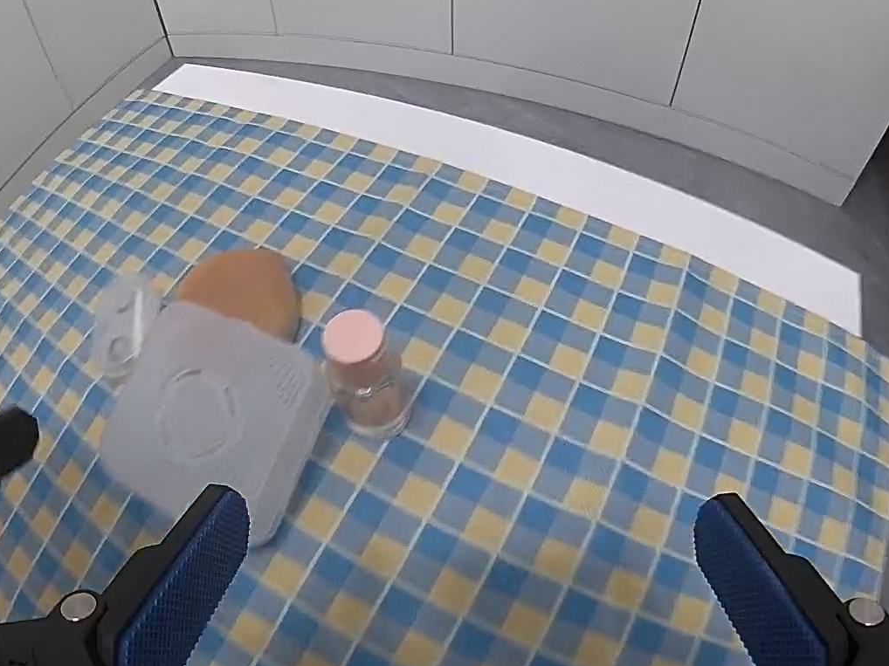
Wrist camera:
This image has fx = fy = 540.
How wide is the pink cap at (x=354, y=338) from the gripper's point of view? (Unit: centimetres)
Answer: 2.1 cm
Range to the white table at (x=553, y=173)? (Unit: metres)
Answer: 0.298 m
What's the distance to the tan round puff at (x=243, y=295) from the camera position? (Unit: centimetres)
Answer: 23.1 cm
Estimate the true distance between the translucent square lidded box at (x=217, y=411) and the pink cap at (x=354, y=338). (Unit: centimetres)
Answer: 6.4 cm
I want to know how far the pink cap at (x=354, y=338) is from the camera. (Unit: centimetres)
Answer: 17.0 cm
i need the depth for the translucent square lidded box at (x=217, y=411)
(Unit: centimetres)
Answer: 18.2 cm
